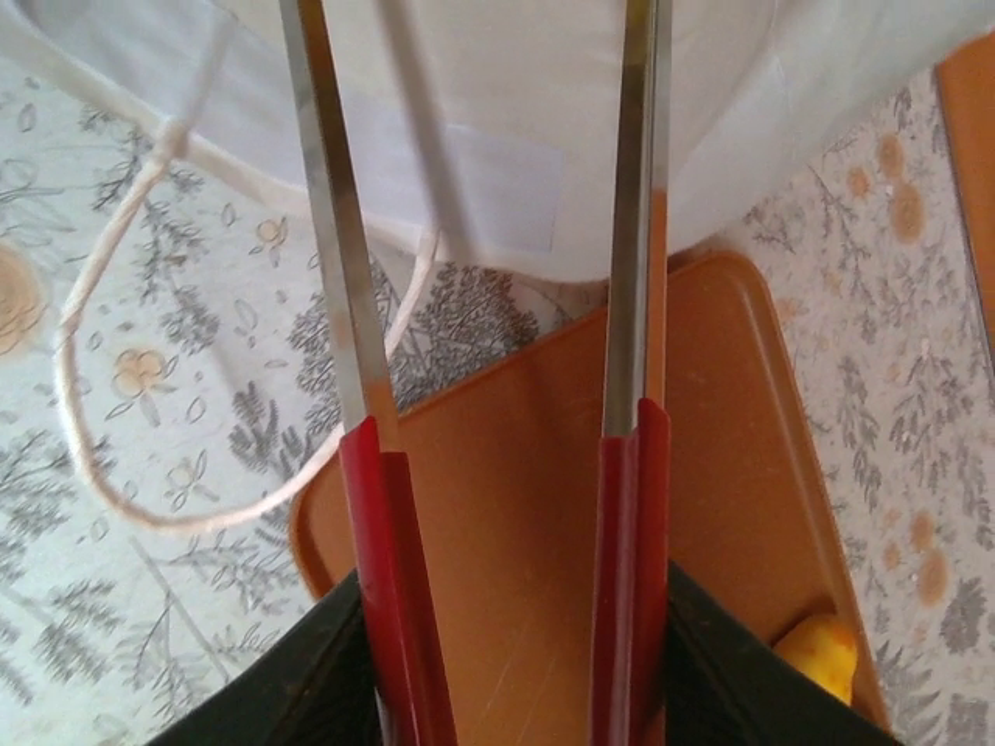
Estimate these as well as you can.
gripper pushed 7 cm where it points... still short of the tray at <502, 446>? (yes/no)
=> Yes
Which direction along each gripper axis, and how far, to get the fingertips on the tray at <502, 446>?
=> 0.1 cm to the left; 7.4 cm down; 15.2 cm forward
